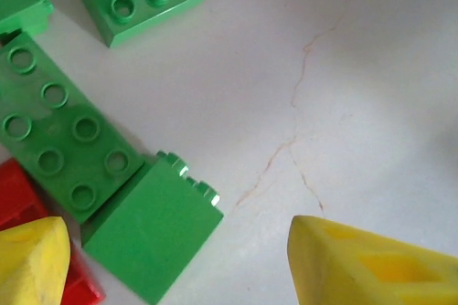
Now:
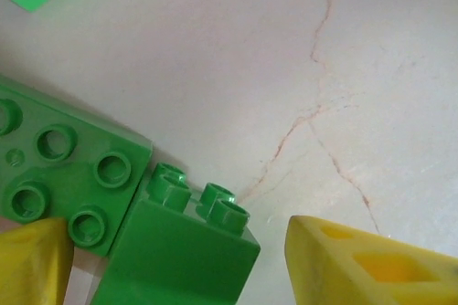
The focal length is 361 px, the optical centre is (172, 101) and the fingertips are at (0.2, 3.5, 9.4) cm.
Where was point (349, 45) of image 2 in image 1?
[314, 98]
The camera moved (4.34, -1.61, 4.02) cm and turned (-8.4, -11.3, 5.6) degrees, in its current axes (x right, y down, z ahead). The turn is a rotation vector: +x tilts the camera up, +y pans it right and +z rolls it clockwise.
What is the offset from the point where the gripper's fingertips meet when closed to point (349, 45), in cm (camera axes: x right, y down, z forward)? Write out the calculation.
Same point in image 1: (314, 98)
Lens distortion: small
Without the rotation = (314, 98) rotated by (8.4, 11.3, -5.6) degrees = (404, 22)
Parallax in x = 404 - 349 = 55 px
Pixels from centre = 404 - 172 = 232 px
Depth = (focal length × move right - pixels from centre × move ahead) / parallax = (361 × 4.34 - 232 × 4.02) / 55 = (1566.74 - 932.64) / 55 = 634.1 / 55 = 11.5 cm
Right of the camera = (x - centre x) × depth / focal length = (349 - 172) × 11.5 / 361 = 5.6 cm
Down from the camera = (y - centre y) × depth / focal length = (45 - 101) × 11.5 / 361 = -1.8 cm
Offset = (right, down, depth) - fingertips = (5.6, -1.8, 11.5) - (0.2, 3.5, 9.4) = (5.4, -5.3, 2.1) cm
Would closing now pinch that exact spot? no
